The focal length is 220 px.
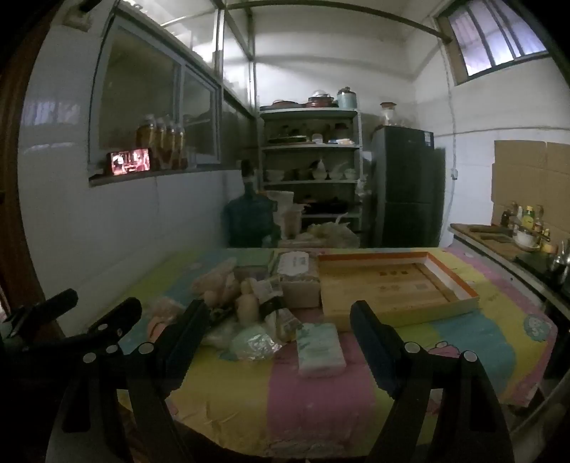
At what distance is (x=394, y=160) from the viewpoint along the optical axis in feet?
5.610

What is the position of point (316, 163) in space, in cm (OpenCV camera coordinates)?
(36.7, -81.9, 213.0)

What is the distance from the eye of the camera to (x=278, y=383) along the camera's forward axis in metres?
0.222

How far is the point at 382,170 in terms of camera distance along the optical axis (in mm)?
1846

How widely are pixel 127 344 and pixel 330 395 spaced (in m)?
0.310

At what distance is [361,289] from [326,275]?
93 mm

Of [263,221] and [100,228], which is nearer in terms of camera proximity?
[100,228]

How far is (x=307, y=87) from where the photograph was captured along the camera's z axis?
204.6cm

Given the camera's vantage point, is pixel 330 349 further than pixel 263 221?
No

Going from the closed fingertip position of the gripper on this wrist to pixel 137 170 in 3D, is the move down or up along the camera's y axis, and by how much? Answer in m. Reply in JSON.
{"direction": "up", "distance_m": 0.238}

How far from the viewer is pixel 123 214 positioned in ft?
1.455

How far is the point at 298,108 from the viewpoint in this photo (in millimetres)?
1844

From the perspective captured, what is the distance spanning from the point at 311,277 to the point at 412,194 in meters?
1.945

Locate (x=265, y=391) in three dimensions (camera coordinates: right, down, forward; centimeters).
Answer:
(-1.6, 17.0, 21.0)

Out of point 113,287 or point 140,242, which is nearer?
point 113,287

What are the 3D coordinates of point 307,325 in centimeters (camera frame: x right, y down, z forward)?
(3.7, 11.1, 28.0)

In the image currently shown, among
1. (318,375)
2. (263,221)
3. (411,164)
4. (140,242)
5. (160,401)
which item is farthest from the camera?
(411,164)

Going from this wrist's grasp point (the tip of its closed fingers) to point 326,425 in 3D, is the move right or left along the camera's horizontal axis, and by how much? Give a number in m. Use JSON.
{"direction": "right", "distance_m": 0.046}

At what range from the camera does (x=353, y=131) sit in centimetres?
206.8

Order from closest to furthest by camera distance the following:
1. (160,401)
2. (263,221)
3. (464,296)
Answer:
(160,401)
(464,296)
(263,221)

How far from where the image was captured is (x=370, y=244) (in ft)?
7.423

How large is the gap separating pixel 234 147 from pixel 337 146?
0.983 meters

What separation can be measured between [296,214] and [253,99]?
1.551 metres

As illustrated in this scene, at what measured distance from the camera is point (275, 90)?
6.883ft

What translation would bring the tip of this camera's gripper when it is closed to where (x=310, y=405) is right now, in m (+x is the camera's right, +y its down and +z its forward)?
(0.031, 0.139, 0.059)

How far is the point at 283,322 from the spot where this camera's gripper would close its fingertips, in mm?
180

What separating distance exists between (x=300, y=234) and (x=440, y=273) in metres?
1.250
